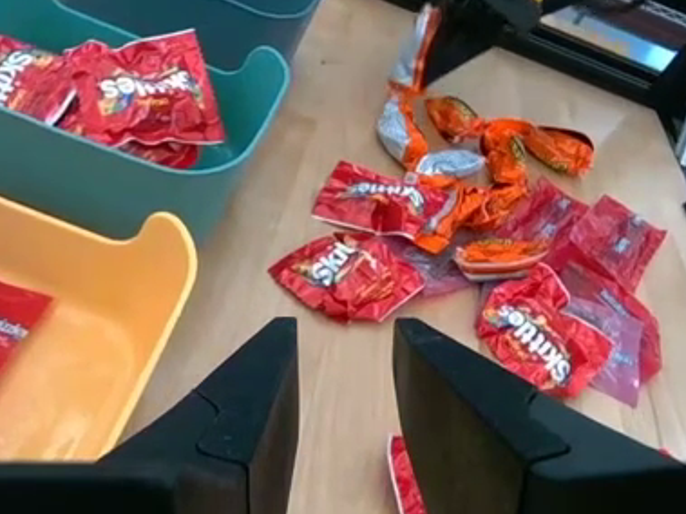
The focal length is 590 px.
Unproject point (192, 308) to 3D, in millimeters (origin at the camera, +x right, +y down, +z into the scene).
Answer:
(-81, 27, 309)

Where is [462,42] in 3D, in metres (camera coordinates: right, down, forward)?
(0.096, -0.174, 0.479)

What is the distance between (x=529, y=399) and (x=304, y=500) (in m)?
0.215

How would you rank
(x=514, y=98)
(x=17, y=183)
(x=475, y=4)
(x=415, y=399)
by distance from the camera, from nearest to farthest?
1. (x=415, y=399)
2. (x=17, y=183)
3. (x=475, y=4)
4. (x=514, y=98)

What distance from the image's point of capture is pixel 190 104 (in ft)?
1.108

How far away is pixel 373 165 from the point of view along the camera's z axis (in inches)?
17.66

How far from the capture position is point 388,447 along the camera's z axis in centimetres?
28.7

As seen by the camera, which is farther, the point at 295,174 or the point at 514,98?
the point at 514,98

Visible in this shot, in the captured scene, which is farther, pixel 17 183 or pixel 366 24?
pixel 366 24

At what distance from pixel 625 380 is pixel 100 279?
1.052 feet

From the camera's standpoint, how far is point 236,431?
64 mm

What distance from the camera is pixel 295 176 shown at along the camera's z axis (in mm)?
410

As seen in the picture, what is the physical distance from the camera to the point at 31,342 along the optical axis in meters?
0.258

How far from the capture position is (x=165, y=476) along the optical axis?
36 millimetres

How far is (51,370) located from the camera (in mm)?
254

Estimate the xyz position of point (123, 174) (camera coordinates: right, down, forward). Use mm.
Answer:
(-101, -38, 261)

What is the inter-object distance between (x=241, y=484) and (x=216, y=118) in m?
0.317

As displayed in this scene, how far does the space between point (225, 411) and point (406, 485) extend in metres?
0.226

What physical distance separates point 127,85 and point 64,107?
36 millimetres

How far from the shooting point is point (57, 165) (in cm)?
26.8

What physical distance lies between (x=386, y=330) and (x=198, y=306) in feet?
0.360

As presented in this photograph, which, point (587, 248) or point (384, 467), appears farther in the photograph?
point (587, 248)

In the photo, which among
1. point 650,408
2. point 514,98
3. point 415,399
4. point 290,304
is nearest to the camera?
point 415,399
